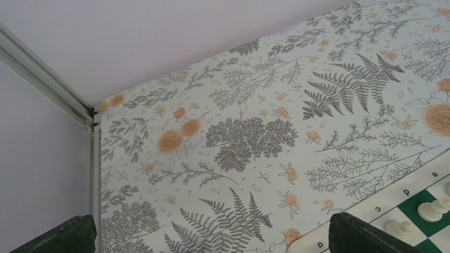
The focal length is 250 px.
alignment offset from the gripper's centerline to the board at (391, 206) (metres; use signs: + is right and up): 0.199, -0.111
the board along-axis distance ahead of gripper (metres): 0.145
